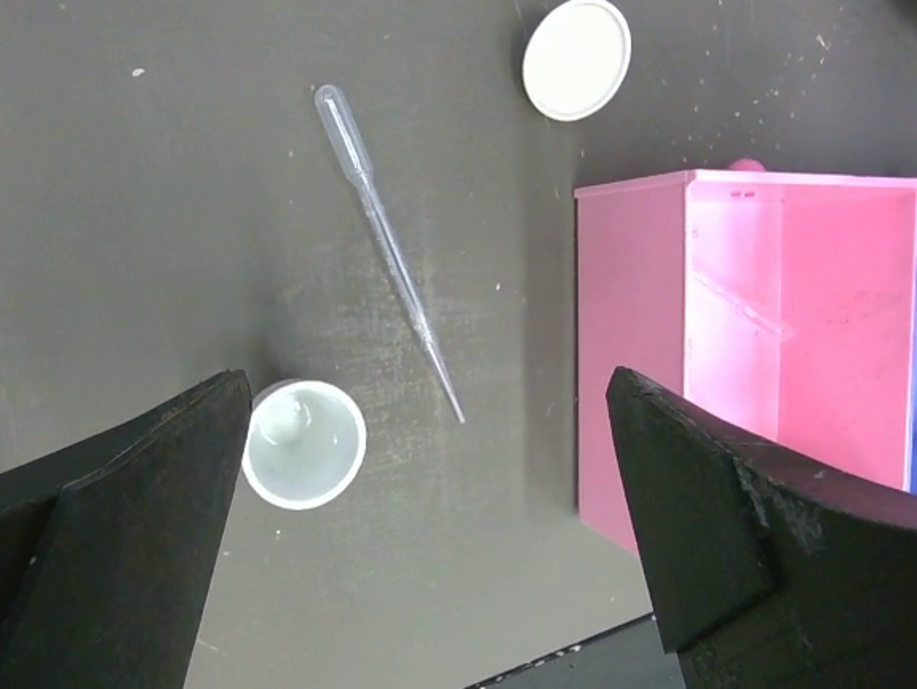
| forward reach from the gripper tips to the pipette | 14.0 centimeters |
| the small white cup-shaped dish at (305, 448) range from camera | 24.0 centimeters |
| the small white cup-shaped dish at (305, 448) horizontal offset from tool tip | Left by 4.6 centimeters |
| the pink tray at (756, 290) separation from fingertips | 27.7 centimeters |
